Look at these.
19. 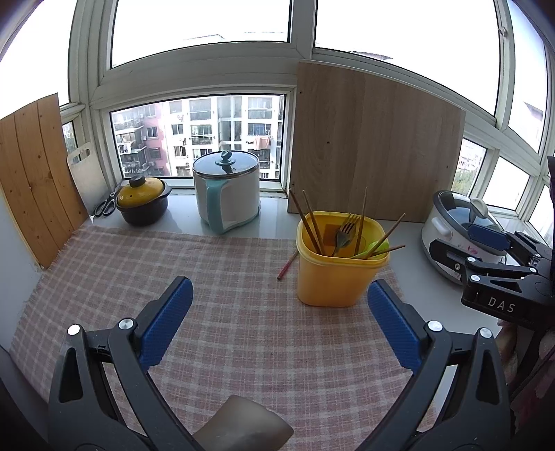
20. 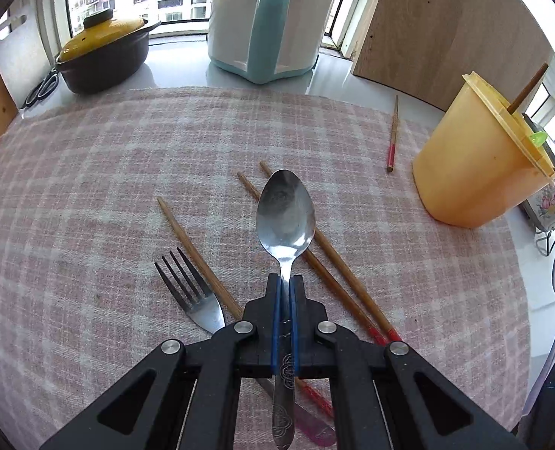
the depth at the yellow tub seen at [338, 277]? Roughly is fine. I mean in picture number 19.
299 mm
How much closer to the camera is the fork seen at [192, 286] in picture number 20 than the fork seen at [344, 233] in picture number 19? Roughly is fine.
226 mm
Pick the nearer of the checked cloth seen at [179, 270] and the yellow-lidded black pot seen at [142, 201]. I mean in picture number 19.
The checked cloth
